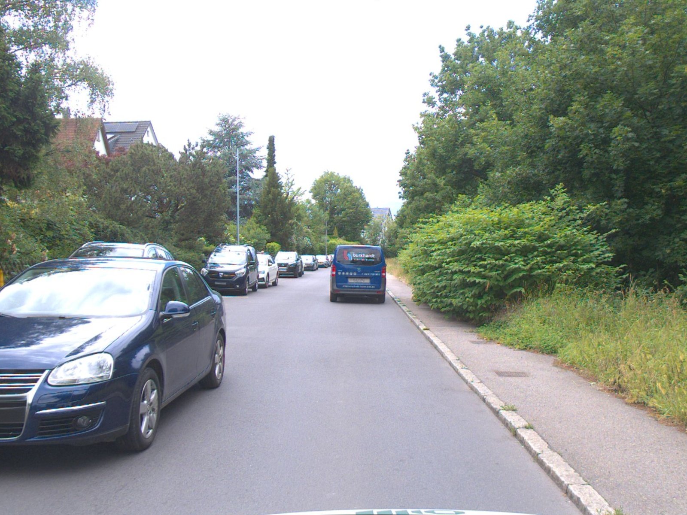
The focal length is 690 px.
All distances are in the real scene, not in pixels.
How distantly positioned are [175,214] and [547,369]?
22686 millimetres

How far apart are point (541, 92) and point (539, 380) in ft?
37.4

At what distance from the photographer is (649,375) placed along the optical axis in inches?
275

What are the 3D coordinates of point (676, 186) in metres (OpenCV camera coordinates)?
(7.66, -1.57, 15.65)

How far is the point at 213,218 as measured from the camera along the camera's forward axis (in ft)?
116

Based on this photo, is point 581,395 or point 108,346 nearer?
point 108,346

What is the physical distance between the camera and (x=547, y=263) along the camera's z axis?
13.7 m

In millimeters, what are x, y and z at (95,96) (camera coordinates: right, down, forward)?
(-7083, -4392, 20144)

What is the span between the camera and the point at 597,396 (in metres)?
7.43

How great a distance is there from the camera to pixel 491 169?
76.0ft

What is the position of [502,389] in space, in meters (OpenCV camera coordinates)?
(1.80, 1.42, 7.80)

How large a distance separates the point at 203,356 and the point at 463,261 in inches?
344

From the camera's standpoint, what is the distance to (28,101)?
13286mm

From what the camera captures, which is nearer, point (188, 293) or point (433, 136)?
point (188, 293)

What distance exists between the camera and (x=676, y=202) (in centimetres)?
1742

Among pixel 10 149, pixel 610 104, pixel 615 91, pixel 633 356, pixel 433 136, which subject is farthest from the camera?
pixel 433 136

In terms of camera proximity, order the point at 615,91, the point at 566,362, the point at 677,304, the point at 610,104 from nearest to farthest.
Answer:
the point at 566,362 < the point at 677,304 < the point at 610,104 < the point at 615,91

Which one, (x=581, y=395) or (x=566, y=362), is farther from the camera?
(x=566, y=362)

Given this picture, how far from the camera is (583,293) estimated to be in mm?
12564

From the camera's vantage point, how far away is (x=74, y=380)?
16.9 feet

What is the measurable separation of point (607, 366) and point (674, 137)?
33.2 feet

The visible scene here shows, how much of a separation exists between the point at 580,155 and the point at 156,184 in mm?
19078

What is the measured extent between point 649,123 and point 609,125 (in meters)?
1.00
